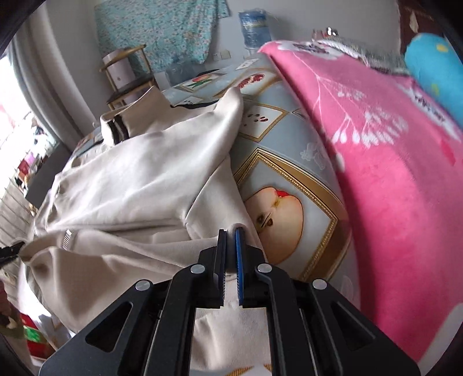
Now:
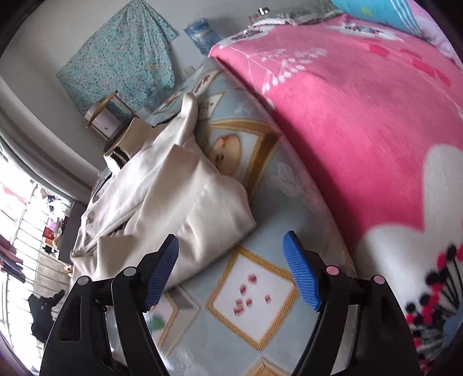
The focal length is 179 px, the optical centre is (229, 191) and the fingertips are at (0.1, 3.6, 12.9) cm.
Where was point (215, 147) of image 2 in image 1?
[261, 197]
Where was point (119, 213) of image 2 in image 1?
[95, 216]
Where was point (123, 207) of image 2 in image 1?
[103, 211]
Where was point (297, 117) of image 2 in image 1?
[370, 208]
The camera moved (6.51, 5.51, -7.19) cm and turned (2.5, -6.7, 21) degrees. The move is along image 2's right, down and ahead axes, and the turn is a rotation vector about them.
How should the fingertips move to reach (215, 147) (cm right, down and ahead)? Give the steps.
Same point in image 1: (261, 197)
Lens distortion: small
With the camera's turn undone = (261, 197) rotated by (-2.5, 6.7, -21) degrees = (284, 189)
Shift in x = 284 − 215 = 69 px
Pixels from centre = 284 − 229 = 55 px
Depth = (focal length × move right − pixels from centre × move ahead) ÷ shift = (179 × 6.51 − 55 × (-7.19)) ÷ 69 = (1165.29 − (-395.45)) ÷ 69 = 1560.74 ÷ 69 = 22.6 cm
Right of the camera ≈ -1.8 cm
Down from the camera ≈ -5.8 cm
Offset = (right, down, depth) − fingertips = (-1.8, -5.8, 22.6) − (0.1, 3.6, 12.9) = (-1.9, -9.4, 9.7) cm
Would the fingertips close on that exact spot? no
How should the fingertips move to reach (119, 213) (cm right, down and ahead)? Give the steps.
Same point in image 1: (95, 216)
Lens distortion: too large to triangulate
Depth by eye ≈ 26.7 cm
Right of the camera ≈ -19.2 cm
Down from the camera ≈ 3.7 cm
Offset = (right, down, depth) − fingertips = (-19.2, 3.7, 26.7) − (0.1, 3.6, 12.9) = (-19.3, 0.1, 13.8) cm
Would the fingertips close on that exact spot? no
